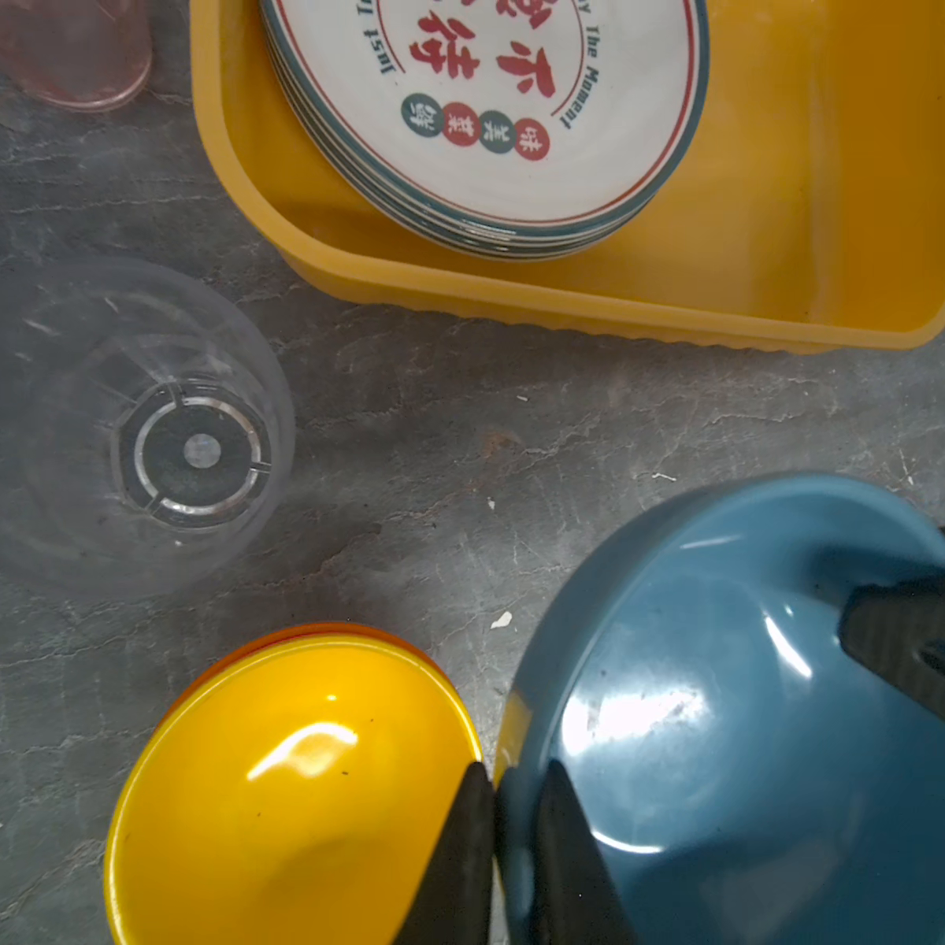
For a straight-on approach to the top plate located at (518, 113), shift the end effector 0.5 centimeters to the right and 12.0 centimeters up.
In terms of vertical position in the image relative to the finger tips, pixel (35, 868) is further down.
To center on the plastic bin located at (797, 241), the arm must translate right.
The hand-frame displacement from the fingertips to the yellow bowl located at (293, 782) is 8.8 centimeters to the left, 11.0 centimeters down and 8.0 centimeters forward.
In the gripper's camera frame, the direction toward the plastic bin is up.
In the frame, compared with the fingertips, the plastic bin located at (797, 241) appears higher.
